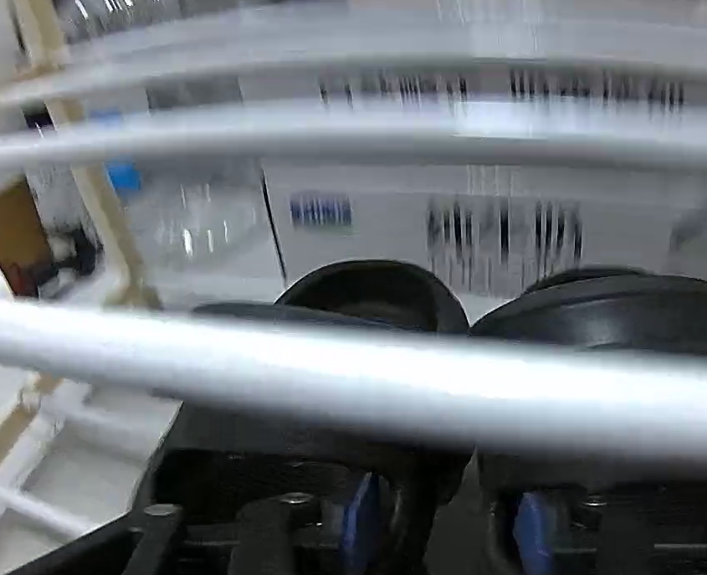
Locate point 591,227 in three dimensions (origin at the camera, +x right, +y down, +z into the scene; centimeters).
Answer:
(11.8, -3.1, 29.4)

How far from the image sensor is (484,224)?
0.316 meters

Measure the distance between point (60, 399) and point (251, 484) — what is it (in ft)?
0.985

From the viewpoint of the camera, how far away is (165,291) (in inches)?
16.91

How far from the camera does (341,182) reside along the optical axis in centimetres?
33.4

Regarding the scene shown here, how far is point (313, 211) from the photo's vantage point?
351mm

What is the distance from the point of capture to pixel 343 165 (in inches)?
12.89

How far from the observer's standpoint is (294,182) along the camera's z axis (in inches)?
13.59

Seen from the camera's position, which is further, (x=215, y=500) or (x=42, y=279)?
(x=42, y=279)

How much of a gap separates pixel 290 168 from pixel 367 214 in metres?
0.050

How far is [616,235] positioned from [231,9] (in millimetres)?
366

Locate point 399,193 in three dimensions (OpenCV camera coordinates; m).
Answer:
(0.024, -0.049, 0.325)

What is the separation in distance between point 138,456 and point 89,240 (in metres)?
0.265

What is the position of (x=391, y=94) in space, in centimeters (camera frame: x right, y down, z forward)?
(1.7, -9.4, 29.2)

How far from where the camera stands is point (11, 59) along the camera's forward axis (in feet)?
1.519

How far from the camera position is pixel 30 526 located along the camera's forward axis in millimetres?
294

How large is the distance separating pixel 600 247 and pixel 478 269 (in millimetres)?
66

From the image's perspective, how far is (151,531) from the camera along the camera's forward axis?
0.079 m

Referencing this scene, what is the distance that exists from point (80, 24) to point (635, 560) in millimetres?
521
